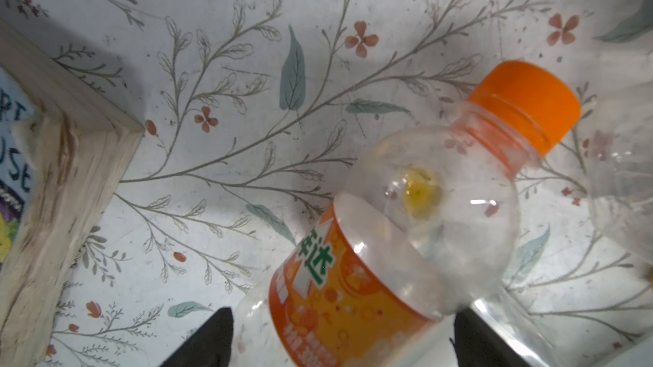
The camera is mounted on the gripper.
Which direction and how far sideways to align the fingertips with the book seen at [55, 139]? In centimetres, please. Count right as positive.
-11.7
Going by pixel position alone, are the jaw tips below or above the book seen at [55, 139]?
below
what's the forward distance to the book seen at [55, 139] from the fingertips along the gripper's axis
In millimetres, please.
42
